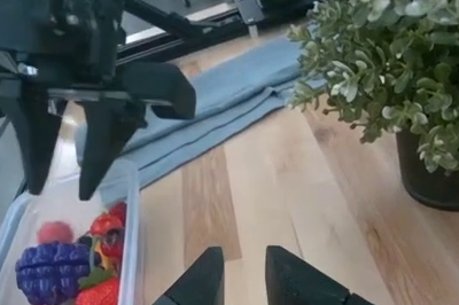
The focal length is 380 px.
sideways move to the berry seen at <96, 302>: left by 8.4cm
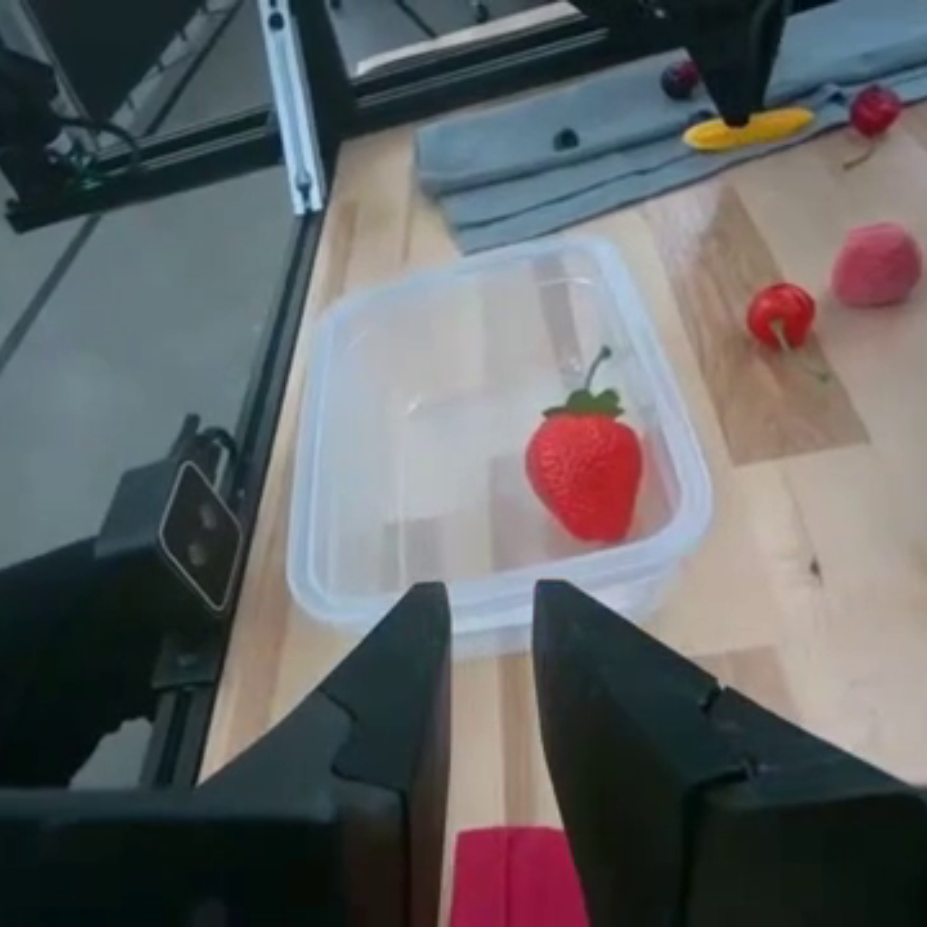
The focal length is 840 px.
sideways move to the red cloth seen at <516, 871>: right by 1.4cm
